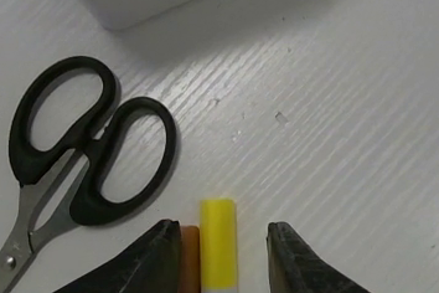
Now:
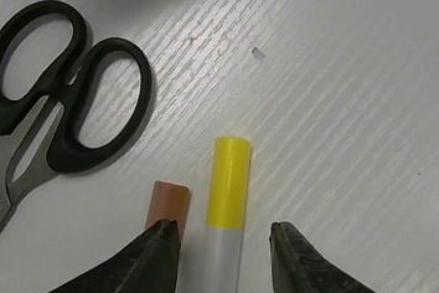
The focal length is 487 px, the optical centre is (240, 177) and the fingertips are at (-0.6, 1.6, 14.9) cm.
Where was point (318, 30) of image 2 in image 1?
[341, 98]
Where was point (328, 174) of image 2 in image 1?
[343, 240]
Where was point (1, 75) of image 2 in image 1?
[30, 124]
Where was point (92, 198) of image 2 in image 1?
[111, 249]
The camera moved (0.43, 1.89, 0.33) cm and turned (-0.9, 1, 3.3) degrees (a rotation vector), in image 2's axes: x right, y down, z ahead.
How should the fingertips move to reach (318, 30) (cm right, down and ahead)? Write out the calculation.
In image 1: (341, 98)
Lens distortion: small
Without the rotation = (341, 98) rotated by (0.9, -1, -3.3) degrees = (328, 85)
Parallax in y = 85 − 30 = 55 px
Pixels from centre = 85 − 177 = -92 px
Depth = (focal length × move down − pixels from centre × move ahead) / parallax = (487 × 1.89 − (-92) × 0.33) / 55 = (920.43 − (-30.36)) / 55 = 950.79 / 55 = 17.3 cm
Right of the camera = (x − centre x) × depth / focal length = (318 − 240) × 17.3 / 487 = 2.8 cm
Down from the camera = (y − centre y) × depth / focal length = (30 − 177) × 17.3 / 487 = -5.2 cm
Offset = (right, down, depth) − fingertips = (2.8, -5.2, 17.3) − (-0.6, 1.6, 14.9) = (3.4, -6.8, 2.4) cm
If I closed now, would that point be between the fingertips? no
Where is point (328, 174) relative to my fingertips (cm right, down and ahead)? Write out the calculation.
In image 1: (343, 240)
Lens distortion: small
Without the rotation = (343, 240) rotated by (0.9, -1, -3.3) degrees = (337, 226)
Parallax in y = 226 − 174 = 52 px
Pixels from centre = 226 − 177 = 49 px
Depth = (focal length × move down − pixels from centre × move ahead) / parallax = (487 × 1.89 − 49 × 0.33) / 52 = (920.43 − 16.17) / 52 = 904.26 / 52 = 17.4 cm
Right of the camera = (x − centre x) × depth / focal length = (328 − 240) × 17.4 / 487 = 3.1 cm
Down from the camera = (y − centre y) × depth / focal length = (174 − 177) × 17.4 / 487 = -0.1 cm
Offset = (right, down, depth) − fingertips = (3.1, -0.1, 17.4) − (-0.6, 1.6, 14.9) = (3.7, -1.7, 2.5) cm
If I closed now, would that point be between the fingertips? no
